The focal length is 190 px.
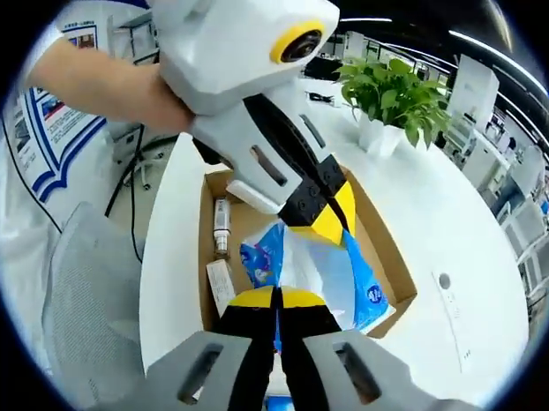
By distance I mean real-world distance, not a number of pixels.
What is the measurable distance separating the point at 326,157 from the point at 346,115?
808 mm

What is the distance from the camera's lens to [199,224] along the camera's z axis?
0.249 metres

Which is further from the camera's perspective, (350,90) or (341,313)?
(350,90)

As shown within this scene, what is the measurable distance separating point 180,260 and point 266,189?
0.948 ft

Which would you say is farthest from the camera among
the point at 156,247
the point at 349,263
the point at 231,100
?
the point at 156,247

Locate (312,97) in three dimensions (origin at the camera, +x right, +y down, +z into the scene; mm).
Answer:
(203, -579, 860)

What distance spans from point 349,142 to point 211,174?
1.566ft

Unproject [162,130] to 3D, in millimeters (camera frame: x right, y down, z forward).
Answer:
(-71, -48, 95)

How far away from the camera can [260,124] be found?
111 mm

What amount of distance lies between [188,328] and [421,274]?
1.439 feet

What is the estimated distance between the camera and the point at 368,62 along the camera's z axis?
0.351m

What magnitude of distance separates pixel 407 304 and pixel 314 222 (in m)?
0.226

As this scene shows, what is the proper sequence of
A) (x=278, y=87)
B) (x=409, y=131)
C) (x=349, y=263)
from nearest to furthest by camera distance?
1. (x=278, y=87)
2. (x=349, y=263)
3. (x=409, y=131)

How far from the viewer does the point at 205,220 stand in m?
0.279

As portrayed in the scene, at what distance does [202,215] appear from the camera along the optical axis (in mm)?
272

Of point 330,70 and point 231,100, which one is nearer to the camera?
point 231,100

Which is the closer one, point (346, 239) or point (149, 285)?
point (346, 239)

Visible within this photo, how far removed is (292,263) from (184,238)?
0.282m

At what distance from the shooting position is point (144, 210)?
1.345m

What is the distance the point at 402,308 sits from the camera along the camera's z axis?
183 millimetres

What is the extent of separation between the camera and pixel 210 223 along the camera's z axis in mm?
310

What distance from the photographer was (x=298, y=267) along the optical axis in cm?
12.5

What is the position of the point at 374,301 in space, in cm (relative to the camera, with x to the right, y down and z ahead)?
(7.2, 6.9, 10.7)
